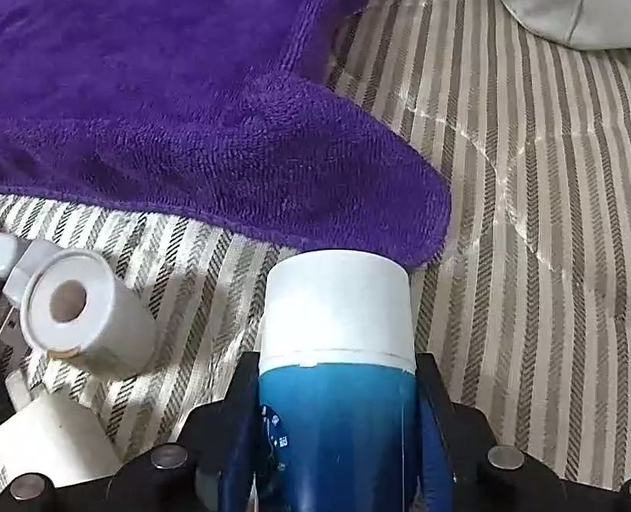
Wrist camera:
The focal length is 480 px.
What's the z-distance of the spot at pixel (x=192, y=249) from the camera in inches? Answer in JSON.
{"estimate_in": 5.7}
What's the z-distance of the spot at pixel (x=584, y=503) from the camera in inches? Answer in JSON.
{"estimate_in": 2.6}
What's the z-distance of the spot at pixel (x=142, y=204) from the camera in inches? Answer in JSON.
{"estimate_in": 5.9}
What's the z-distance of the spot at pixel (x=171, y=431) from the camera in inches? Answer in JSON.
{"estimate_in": 4.7}
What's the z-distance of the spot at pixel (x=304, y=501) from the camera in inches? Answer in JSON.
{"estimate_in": 3.3}
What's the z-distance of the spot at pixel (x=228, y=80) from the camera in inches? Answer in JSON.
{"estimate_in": 7.0}
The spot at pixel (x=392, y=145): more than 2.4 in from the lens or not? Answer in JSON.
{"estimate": true}
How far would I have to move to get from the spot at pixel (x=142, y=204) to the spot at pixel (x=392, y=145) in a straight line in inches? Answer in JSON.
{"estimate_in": 3.2}
